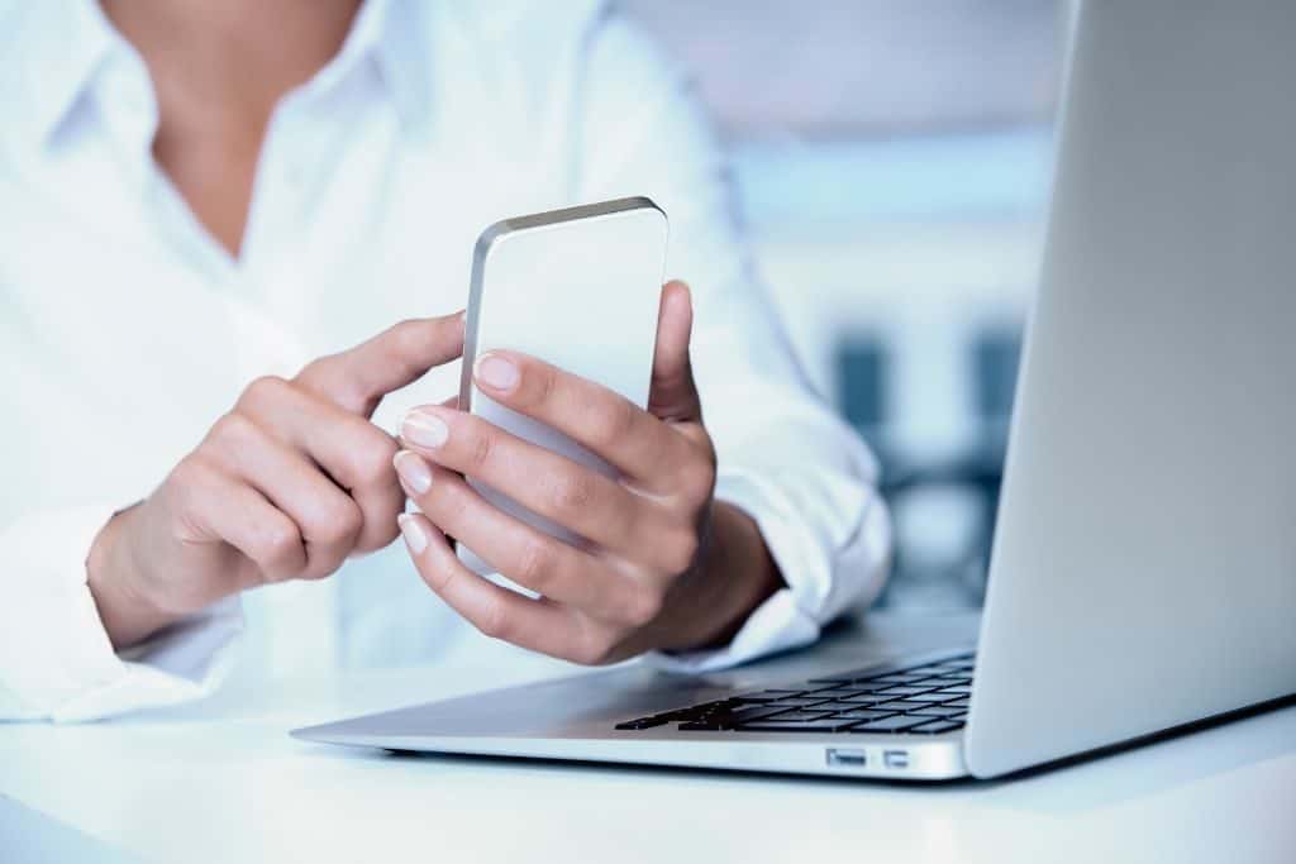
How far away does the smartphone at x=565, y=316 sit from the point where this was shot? I'd estimate 65.9cm.
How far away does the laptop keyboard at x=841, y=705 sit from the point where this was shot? I'd estimate 67.6cm.
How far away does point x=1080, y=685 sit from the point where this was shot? I'd estimate 58.2cm.
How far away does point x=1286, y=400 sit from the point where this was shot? I'd estimate 62.0cm.
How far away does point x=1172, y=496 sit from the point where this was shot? I'd estimate 59.0cm.
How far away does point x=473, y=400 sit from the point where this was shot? I'd estimate 65.4cm.
